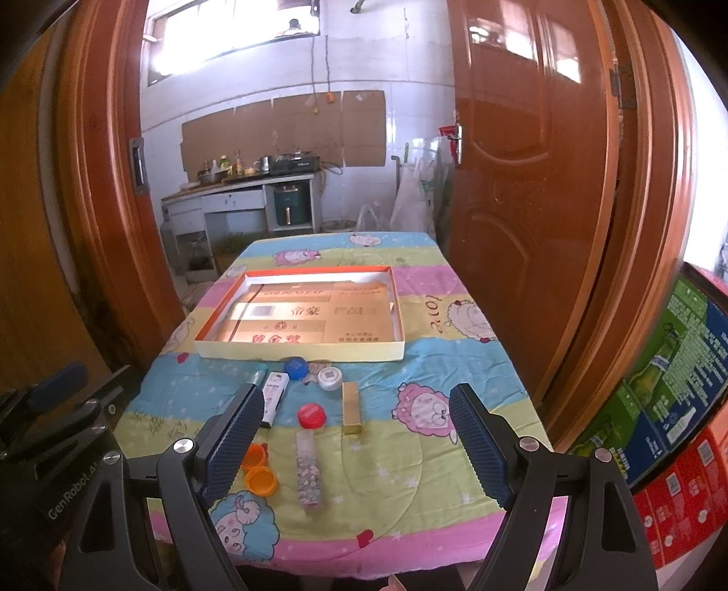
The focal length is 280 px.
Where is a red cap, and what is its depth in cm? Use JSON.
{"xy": [312, 415], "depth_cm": 28.3}
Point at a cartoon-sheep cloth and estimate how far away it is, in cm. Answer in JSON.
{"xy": [432, 364], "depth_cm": 35.7}
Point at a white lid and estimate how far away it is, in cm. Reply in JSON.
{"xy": [330, 378], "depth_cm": 32.8}
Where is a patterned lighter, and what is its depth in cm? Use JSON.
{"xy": [310, 471], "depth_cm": 22.1}
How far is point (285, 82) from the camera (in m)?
1.64
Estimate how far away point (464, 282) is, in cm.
112.5
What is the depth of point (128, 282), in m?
0.32
